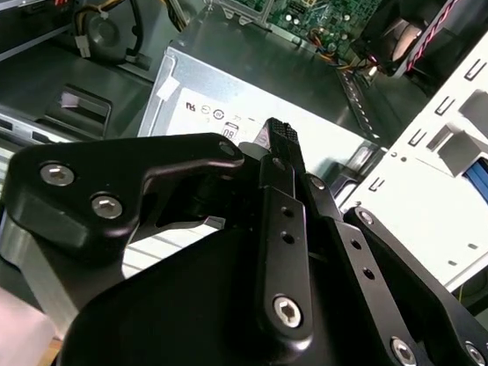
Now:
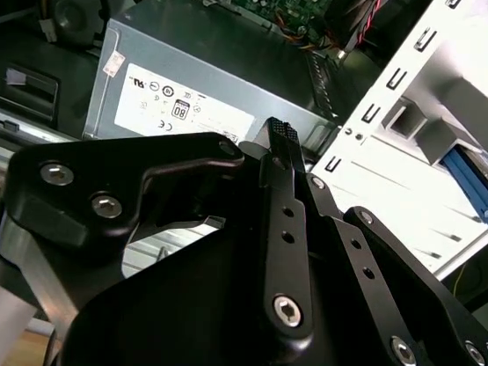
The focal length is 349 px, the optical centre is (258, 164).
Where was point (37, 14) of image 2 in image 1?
[72, 31]
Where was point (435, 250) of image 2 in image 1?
[452, 258]
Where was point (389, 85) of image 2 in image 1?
[437, 112]
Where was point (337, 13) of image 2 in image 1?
[374, 35]
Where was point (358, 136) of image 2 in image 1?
[403, 159]
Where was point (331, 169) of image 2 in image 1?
[374, 189]
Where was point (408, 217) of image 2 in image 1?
[427, 226]
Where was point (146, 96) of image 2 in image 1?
[197, 119]
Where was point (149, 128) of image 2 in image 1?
hidden
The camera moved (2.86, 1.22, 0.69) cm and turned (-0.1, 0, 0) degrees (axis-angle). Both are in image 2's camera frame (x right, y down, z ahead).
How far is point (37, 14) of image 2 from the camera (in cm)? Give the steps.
In image 1: (72, 31)
Lens distortion: small
With the camera's turn undone = (72, 31) rotated by (0.1, 0, 0) degrees = (72, 30)
Disparity in x = 72 - 37 = 35 px
Pixels from centre = 72 - 258 = -186 px
Depth = (focal length * move right - pixels from centre * move ahead) / disparity = (349 * 2.86 - (-186) * 0.69) / 35 = (998.14 - (-128.34)) / 35 = 1126.48 / 35 = 32.2 cm
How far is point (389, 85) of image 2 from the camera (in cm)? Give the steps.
In image 1: (437, 112)
Lens distortion: small
With the camera's turn undone = (437, 112) rotated by (0.1, 0, 0) degrees = (437, 111)
Disparity in x = 437 - 389 = 48 px
Pixels from centre = 437 - 258 = 179 px
Depth = (focal length * move right - pixels from centre * move ahead) / disparity = (349 * 2.86 - 179 * 0.69) / 48 = (998.14 - 123.51) / 48 = 874.63 / 48 = 18.2 cm
